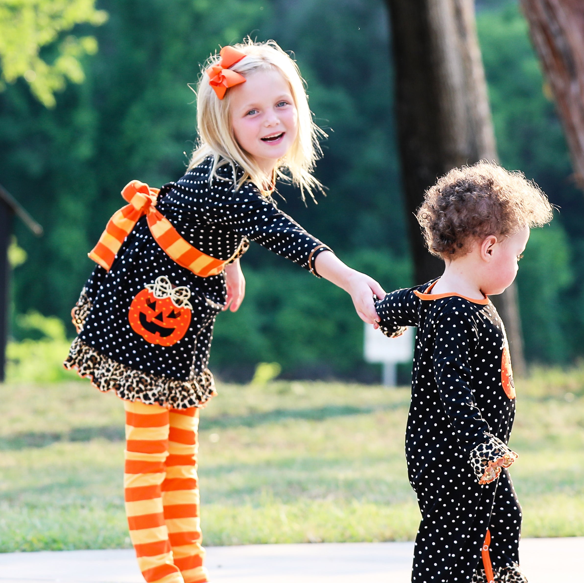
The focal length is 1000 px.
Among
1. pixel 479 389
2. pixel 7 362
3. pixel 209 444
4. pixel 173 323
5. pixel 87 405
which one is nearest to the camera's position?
pixel 479 389

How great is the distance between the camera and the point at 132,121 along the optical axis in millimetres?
33559

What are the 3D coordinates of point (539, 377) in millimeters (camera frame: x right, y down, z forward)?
(2495, 869, 9999)

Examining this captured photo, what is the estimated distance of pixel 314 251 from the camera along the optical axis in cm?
257

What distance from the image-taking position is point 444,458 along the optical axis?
7.88ft

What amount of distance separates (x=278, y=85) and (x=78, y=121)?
31208mm

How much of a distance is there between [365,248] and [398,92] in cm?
2659

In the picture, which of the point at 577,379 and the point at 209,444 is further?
the point at 577,379

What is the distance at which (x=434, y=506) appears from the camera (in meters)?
2.41

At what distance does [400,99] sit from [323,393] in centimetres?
317

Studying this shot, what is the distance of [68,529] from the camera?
157 inches

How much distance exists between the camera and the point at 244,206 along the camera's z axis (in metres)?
2.74

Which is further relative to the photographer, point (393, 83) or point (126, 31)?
point (126, 31)

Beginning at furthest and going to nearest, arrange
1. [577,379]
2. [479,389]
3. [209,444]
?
[577,379] > [209,444] > [479,389]

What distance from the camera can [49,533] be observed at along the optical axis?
12.8ft

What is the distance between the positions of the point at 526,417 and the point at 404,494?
2.88 metres

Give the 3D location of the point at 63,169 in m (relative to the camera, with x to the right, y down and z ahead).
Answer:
(-7.68, -4.10, 33.77)

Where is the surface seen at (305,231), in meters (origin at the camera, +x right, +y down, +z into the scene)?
(0.04, -0.16, 2.64)

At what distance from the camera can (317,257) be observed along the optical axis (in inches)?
100

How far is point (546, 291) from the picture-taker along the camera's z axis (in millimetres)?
33703

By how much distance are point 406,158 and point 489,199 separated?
7.78 m

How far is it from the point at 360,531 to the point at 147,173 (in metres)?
31.1

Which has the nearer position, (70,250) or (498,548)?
(498,548)
